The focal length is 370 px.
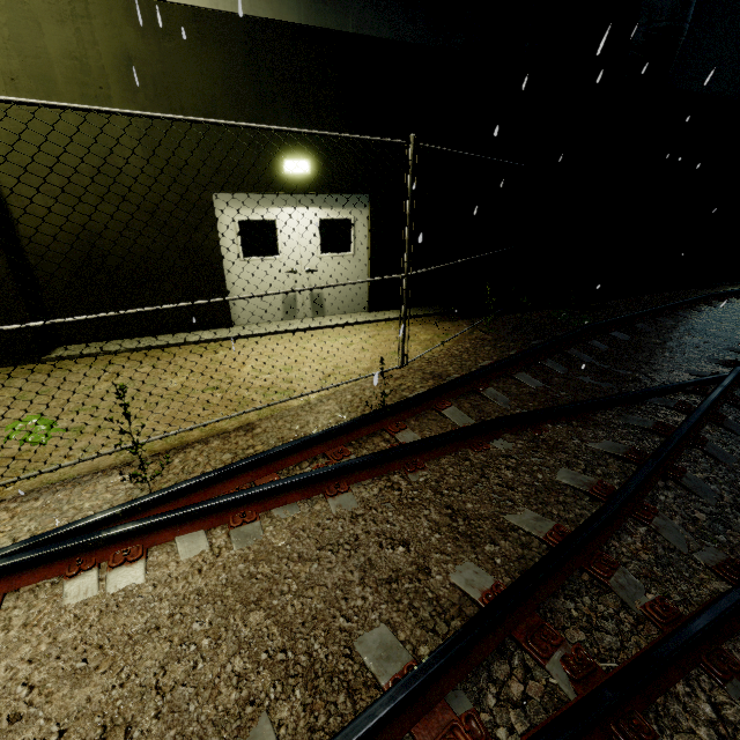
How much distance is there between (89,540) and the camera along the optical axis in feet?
8.27

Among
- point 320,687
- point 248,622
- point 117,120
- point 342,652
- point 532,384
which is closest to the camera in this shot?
point 320,687

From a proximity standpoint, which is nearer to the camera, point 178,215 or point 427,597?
point 427,597

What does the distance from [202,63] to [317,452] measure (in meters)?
6.40

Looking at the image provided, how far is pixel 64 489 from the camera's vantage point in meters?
3.36

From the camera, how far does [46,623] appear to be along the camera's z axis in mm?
2221

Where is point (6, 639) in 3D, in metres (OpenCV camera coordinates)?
(-2.10, 1.56, 2.14)

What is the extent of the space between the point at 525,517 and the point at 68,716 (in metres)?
2.99

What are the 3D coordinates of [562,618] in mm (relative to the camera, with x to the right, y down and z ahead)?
(1170, 1507, 2248)

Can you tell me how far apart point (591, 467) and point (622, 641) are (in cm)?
161

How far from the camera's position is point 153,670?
201 centimetres

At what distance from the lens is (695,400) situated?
4578mm

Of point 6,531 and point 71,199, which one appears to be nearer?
point 6,531

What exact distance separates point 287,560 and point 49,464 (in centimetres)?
300

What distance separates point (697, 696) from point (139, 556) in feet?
11.1

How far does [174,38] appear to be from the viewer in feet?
18.3

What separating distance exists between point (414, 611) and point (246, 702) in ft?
3.32

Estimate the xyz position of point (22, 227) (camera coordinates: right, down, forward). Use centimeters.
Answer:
(-541, -222, 576)

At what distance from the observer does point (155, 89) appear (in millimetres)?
5715

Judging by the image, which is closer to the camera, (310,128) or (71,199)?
(71,199)

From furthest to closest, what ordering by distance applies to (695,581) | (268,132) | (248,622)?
(268,132), (695,581), (248,622)

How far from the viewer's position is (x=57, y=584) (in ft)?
8.00

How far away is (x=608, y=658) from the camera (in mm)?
2062
